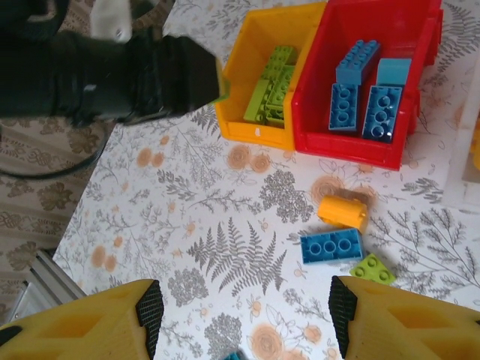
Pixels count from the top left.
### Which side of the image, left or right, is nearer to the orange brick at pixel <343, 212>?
right

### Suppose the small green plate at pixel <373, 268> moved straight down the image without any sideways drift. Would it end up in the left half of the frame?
no

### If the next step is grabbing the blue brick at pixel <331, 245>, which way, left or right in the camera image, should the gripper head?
right

